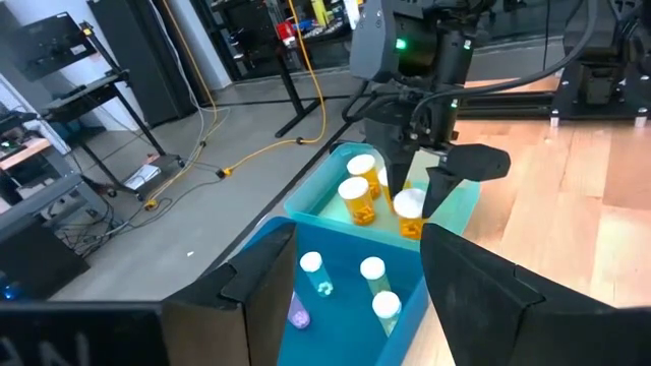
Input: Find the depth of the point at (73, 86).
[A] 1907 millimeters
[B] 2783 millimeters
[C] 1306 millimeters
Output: [B] 2783 millimeters
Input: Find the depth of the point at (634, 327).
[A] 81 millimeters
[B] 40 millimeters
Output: [B] 40 millimeters
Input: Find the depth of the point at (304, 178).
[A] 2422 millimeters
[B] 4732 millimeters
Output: [A] 2422 millimeters
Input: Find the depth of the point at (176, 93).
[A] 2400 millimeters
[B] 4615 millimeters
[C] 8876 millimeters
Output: [B] 4615 millimeters
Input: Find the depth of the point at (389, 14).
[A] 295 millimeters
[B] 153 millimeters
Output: [A] 295 millimeters
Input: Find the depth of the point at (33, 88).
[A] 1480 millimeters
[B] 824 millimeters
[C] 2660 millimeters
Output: [C] 2660 millimeters
